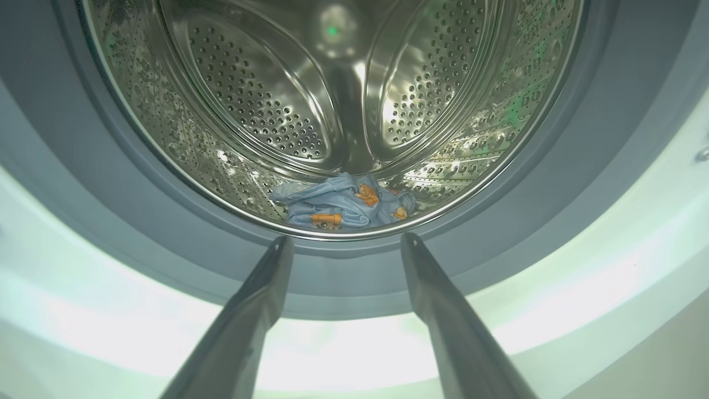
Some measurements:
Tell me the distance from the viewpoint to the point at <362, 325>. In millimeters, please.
Around 217 mm.
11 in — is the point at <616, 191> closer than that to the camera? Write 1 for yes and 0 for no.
1
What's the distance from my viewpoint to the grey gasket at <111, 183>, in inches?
That's 5.7 in.
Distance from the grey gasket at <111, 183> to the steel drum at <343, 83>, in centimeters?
Approximately 33.8 cm.
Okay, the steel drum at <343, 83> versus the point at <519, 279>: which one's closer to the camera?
The point at <519, 279> is closer.
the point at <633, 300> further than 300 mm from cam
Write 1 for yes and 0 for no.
0
